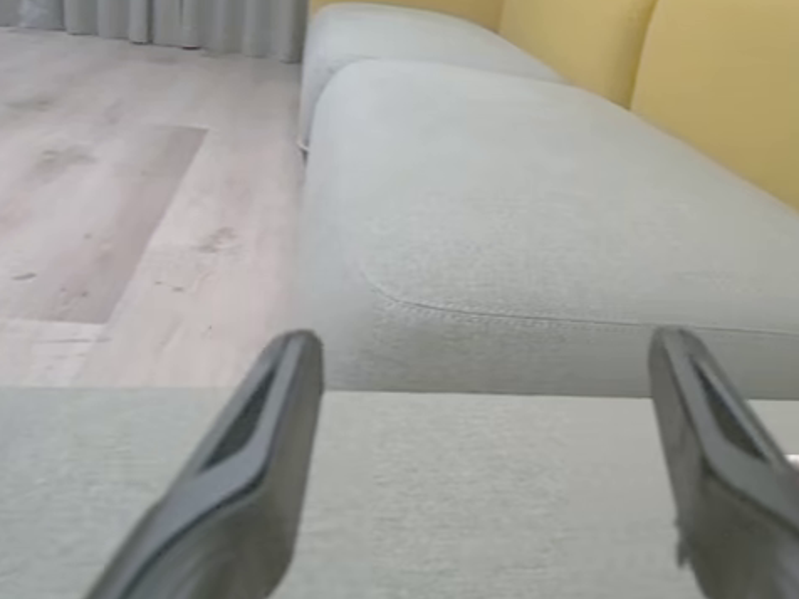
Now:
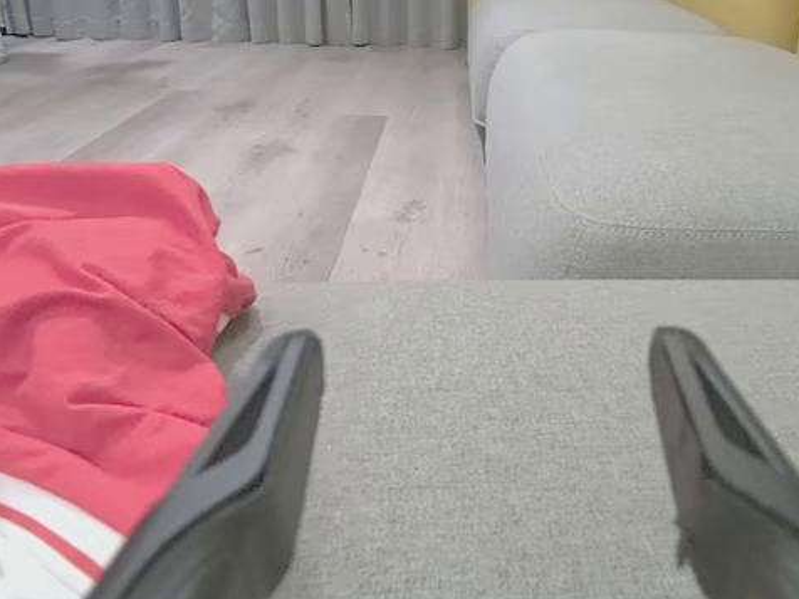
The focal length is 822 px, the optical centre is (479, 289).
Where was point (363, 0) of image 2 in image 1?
[195, 1]
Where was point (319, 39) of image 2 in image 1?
[143, 37]
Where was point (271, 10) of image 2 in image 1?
[89, 1]
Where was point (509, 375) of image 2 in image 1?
hidden
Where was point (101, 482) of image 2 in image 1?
out of view
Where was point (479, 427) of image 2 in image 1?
out of view
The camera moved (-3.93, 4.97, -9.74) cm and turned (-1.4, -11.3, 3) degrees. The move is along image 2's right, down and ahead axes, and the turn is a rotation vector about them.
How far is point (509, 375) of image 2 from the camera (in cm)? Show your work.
In image 1: hidden, so can't triangulate
Estimated depth: about 34.7 cm
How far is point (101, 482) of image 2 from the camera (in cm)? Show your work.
In image 1: out of view, so can't triangulate
Estimated depth: about 24.3 cm
